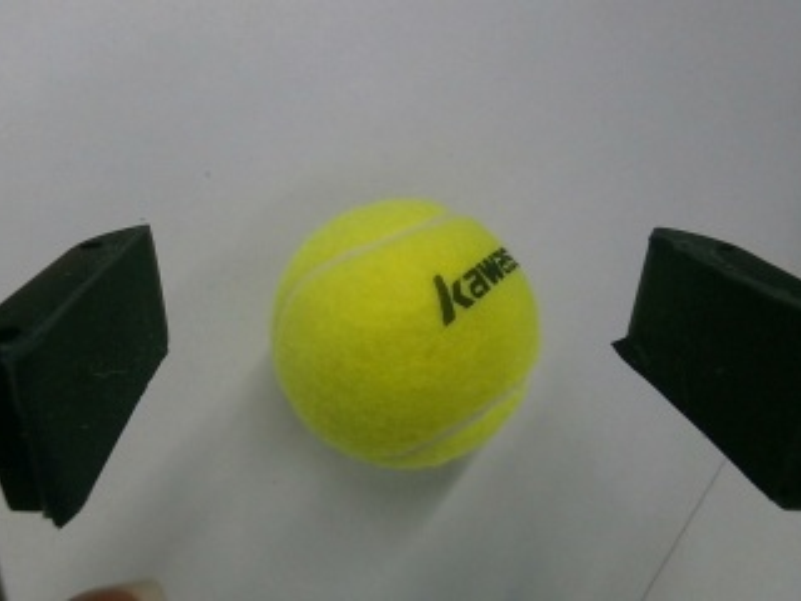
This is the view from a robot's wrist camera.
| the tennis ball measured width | 6.1cm. |
